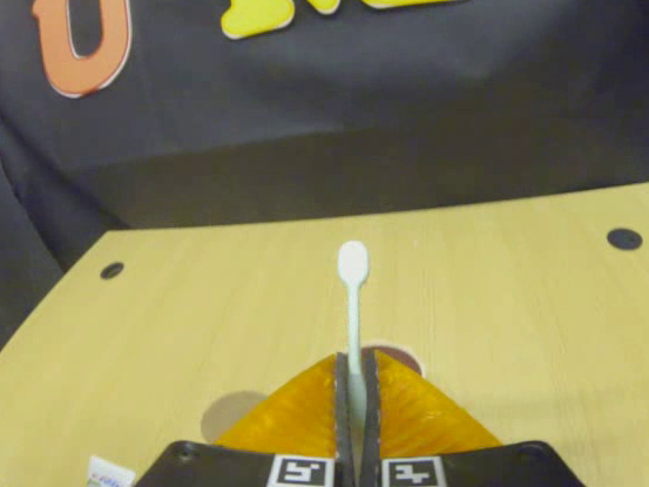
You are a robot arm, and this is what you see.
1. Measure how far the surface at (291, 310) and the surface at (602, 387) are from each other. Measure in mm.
349mm.
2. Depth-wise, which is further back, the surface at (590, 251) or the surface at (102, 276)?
The surface at (102, 276).
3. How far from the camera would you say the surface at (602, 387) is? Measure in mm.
253mm.
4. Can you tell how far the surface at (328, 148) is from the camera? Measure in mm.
526mm.
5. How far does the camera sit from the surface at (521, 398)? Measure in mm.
278mm.
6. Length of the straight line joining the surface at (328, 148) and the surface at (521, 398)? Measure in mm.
426mm.
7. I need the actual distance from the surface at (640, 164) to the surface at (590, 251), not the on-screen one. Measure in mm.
220mm.
